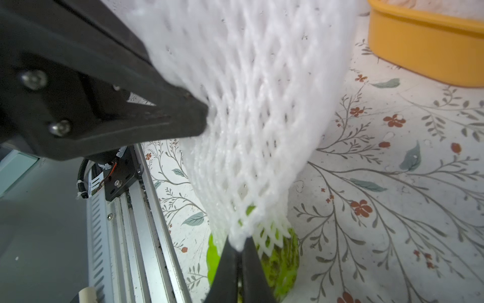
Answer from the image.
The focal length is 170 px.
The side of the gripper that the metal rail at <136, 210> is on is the left.
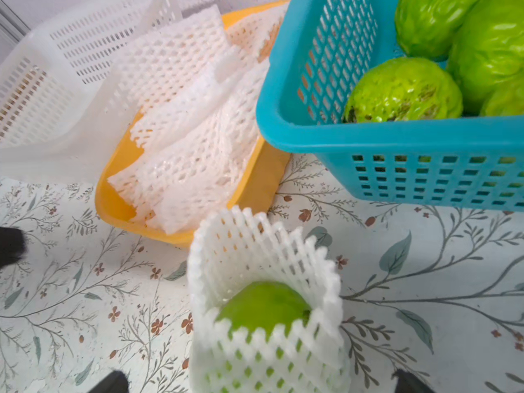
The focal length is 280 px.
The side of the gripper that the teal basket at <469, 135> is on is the right.
